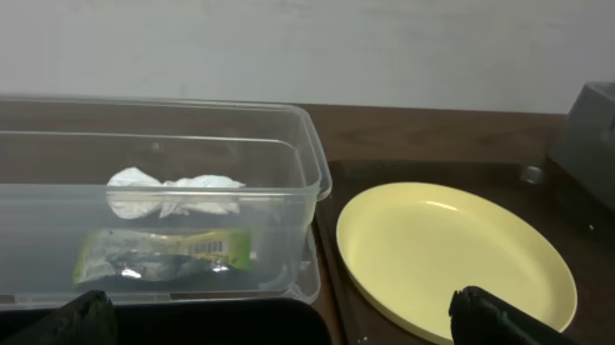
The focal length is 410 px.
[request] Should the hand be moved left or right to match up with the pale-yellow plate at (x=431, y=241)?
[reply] right
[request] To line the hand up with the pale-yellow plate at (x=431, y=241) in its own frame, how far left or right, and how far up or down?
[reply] 134 mm to the right and 147 mm down
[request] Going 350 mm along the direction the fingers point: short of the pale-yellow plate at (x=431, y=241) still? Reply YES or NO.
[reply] NO
